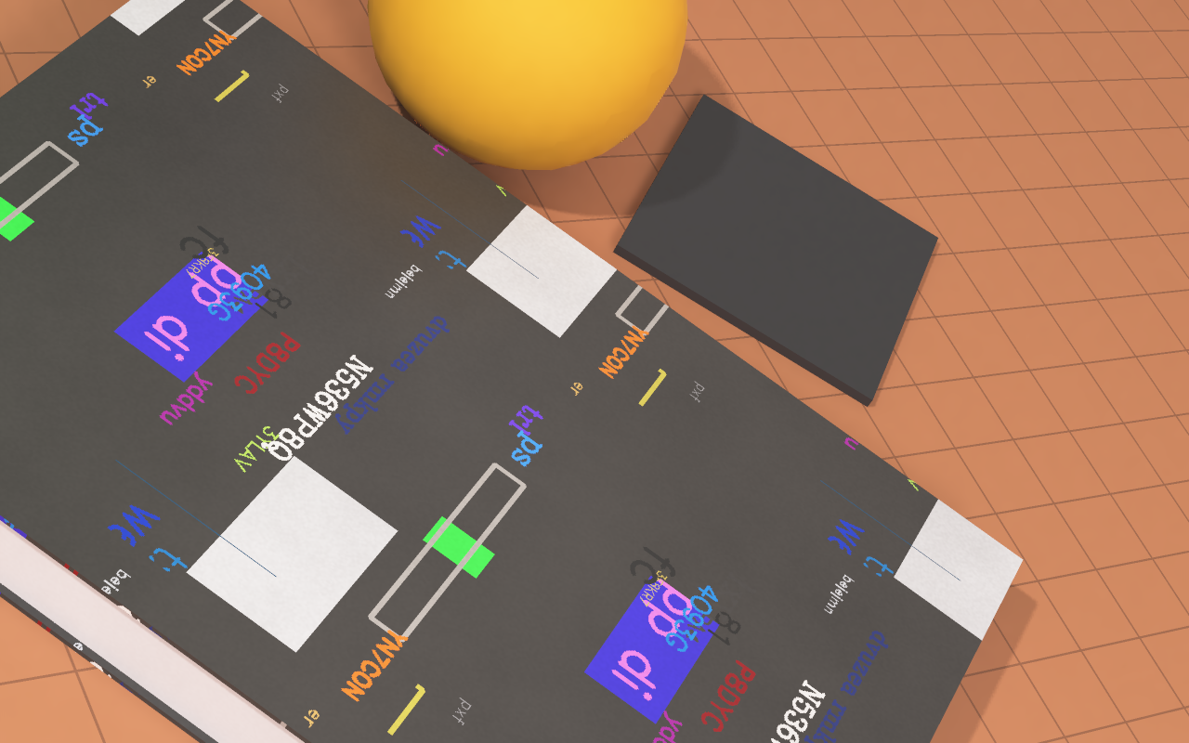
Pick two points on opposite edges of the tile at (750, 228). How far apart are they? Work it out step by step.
Actual size ≈ 6.2 cm
Edge pixels: (657, 172), (903, 322)
Size in pixels = sqrt((903 - 657)^2 + (322 - 172)^2) = 288 px
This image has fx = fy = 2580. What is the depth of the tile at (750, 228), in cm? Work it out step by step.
Distance = focal length * actual size / size in pixels = 2580 * 6.2 / 288 = 55.5 cm
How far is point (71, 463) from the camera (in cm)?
41.9
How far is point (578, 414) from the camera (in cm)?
47.6
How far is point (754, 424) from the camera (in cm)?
49.5
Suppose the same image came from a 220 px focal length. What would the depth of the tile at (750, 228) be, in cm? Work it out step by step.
Distance = focal length * actual size / size in pixels = 220 * 6.2 / 288 = 4.7 cm
